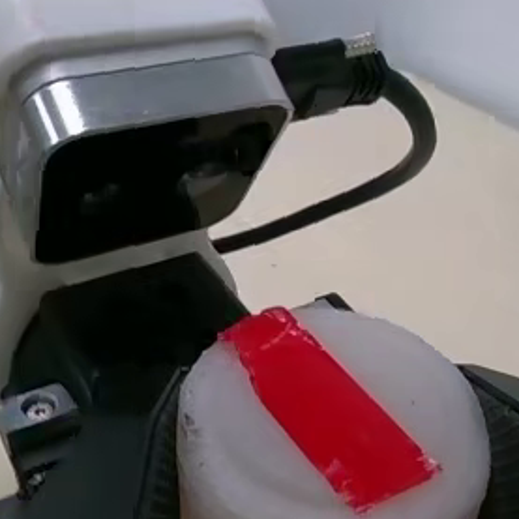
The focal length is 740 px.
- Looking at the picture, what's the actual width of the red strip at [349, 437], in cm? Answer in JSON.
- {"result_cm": 1.0}
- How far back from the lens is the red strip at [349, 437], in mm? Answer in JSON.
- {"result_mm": 84}
